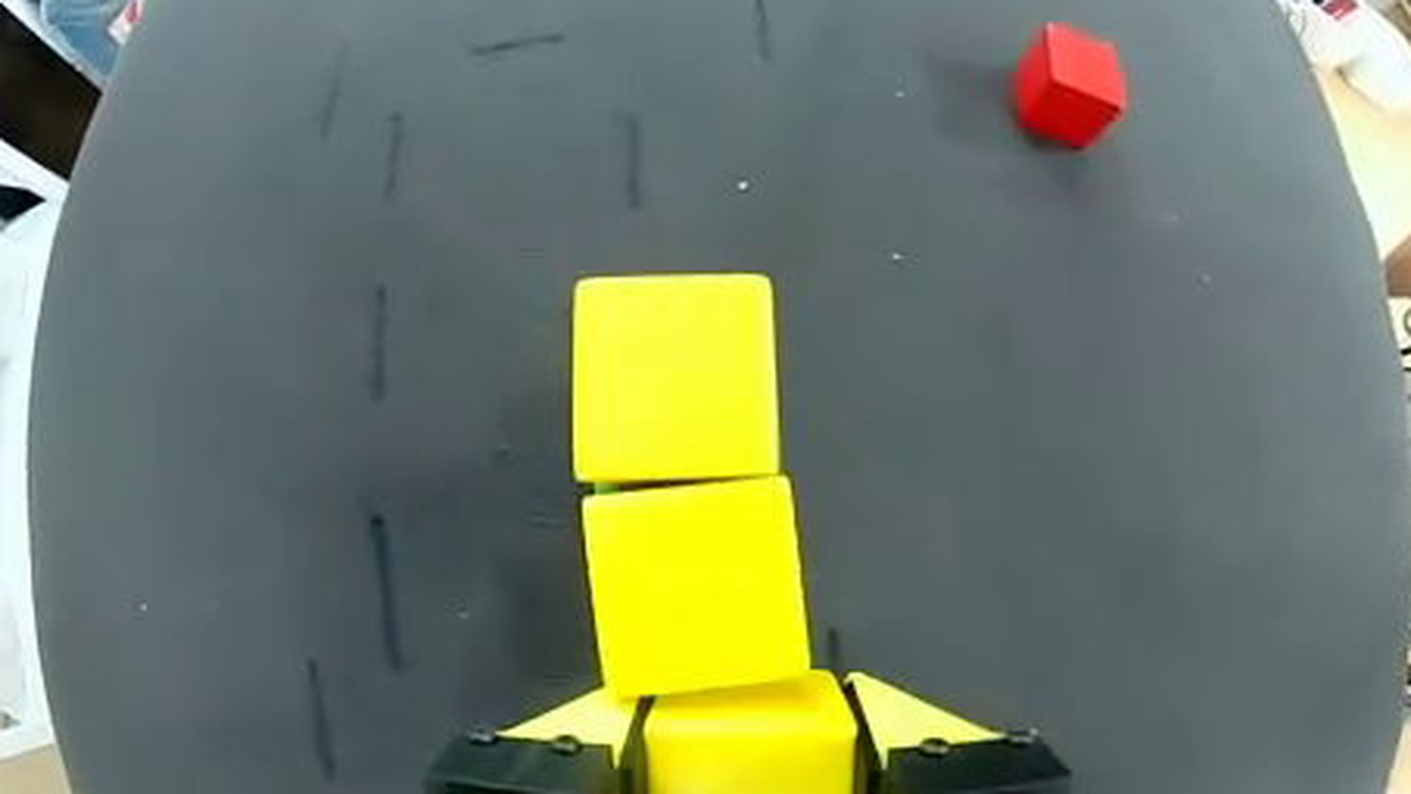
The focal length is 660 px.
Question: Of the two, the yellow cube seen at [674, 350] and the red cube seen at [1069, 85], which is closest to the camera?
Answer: yellow cube

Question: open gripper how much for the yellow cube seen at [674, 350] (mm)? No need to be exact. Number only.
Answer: 29

